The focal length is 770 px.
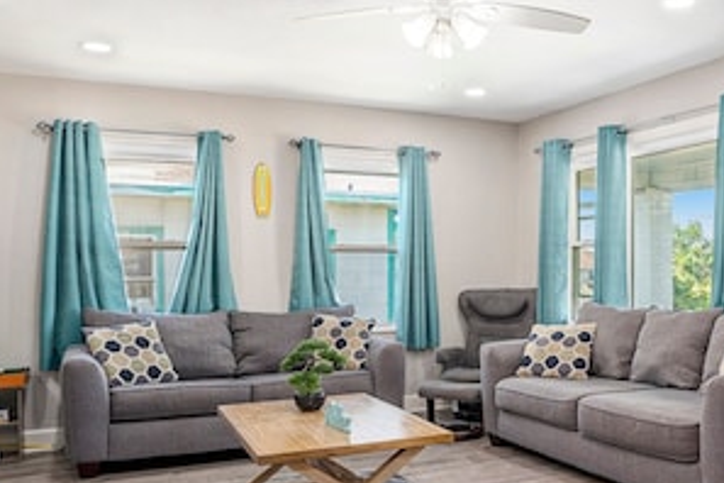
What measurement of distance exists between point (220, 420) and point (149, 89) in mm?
2524

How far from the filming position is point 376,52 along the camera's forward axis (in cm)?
481

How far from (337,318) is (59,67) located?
2.41 meters

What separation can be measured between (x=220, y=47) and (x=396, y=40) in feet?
3.47

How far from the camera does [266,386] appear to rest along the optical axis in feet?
16.3

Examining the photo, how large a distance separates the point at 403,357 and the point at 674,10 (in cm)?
281

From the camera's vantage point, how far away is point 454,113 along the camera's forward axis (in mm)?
6486

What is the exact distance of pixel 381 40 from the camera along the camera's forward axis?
4556 millimetres

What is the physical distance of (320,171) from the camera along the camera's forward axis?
611 centimetres

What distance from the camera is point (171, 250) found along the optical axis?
19.7ft

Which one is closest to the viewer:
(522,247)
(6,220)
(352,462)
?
(352,462)

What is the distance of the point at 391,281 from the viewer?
649 centimetres

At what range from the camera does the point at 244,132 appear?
6118 mm

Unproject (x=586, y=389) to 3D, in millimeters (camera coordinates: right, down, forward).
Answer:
(1289, 851, 4233)

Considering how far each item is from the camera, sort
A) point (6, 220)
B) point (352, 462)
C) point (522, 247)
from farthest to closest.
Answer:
point (522, 247) → point (6, 220) → point (352, 462)

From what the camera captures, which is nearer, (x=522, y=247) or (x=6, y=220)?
(x=6, y=220)

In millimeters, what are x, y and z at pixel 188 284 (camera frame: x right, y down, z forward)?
(-1171, 309, 5775)

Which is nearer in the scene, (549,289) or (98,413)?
(98,413)

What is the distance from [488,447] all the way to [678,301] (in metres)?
1.65

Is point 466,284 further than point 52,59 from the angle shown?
Yes

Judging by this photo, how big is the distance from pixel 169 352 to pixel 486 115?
3162mm

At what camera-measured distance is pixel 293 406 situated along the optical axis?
3973mm

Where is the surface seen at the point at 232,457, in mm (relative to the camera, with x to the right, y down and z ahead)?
(-767, 1347, 4988)
